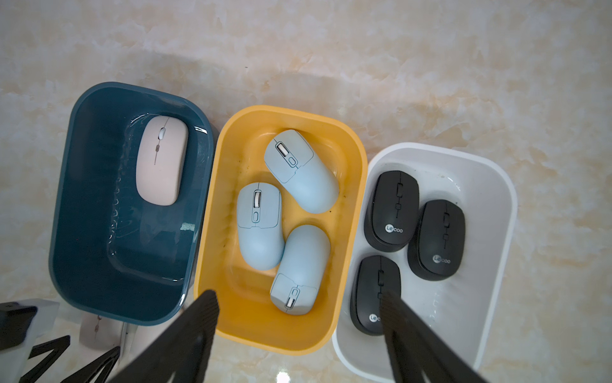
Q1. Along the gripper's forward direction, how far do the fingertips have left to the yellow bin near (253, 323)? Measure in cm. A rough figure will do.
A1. 10

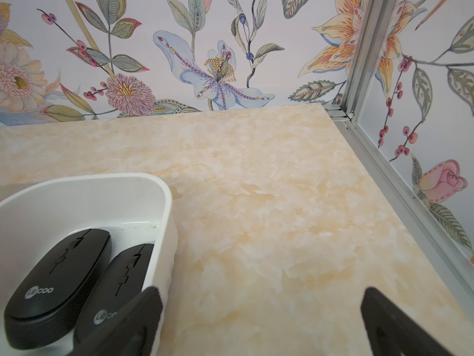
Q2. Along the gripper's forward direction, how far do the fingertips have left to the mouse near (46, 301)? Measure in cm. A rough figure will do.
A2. 5

